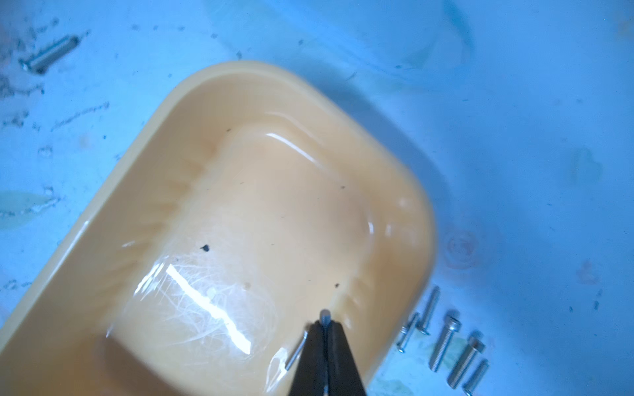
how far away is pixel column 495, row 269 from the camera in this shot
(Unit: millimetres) 215 millimetres.
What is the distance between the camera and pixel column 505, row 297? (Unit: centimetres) 21.8 centimetres.
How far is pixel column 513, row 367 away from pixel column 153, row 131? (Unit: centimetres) 36.1 centimetres.
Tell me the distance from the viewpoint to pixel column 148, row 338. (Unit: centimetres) 16.6 centimetres.
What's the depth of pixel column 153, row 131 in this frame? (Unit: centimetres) 12.5 centimetres.
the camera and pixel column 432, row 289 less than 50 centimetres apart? Yes.
